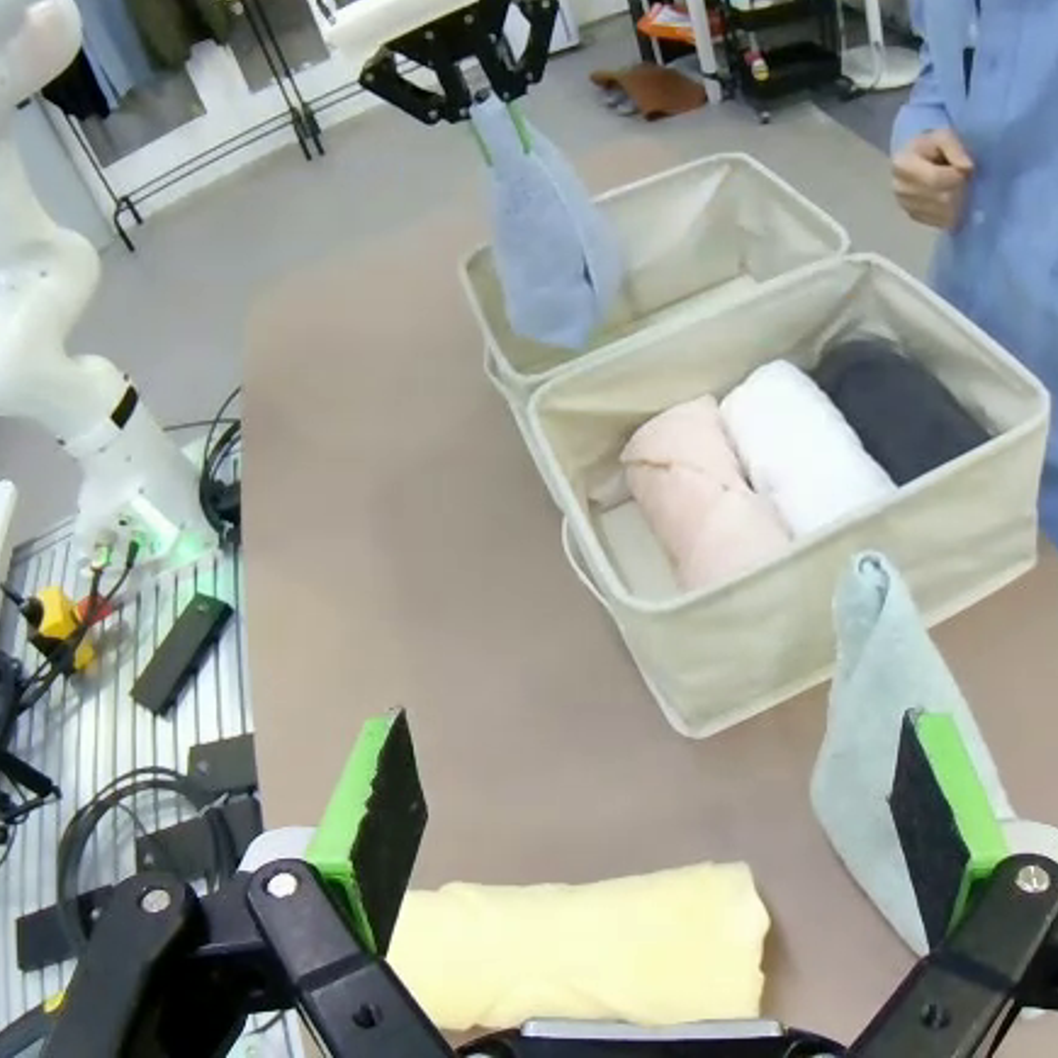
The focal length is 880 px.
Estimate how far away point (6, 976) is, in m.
0.638
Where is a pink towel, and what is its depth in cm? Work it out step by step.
Position in the image: (716, 529)
Endpoints: (649, 522), (741, 472)
Apparent size = √((741 − 649)² + (522 − 472)²) = 105 px
True size ≈ 7.0 cm
Distance = focal length × true size ÷ apparent size = 880 × 7.0 ÷ 105 = 58.7 cm
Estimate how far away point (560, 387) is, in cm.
59.4
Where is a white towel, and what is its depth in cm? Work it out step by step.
Position in the image: (801, 456)
Endpoints: (753, 486), (842, 418)
Apparent size = √((842 − 753)² + (486 − 418)²) = 112 px
True size ≈ 7.7 cm
Distance = focal length × true size ÷ apparent size = 880 × 7.7 ÷ 112 = 60.5 cm
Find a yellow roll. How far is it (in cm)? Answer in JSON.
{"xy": [650, 949], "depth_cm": 39.9}
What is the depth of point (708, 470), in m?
0.586
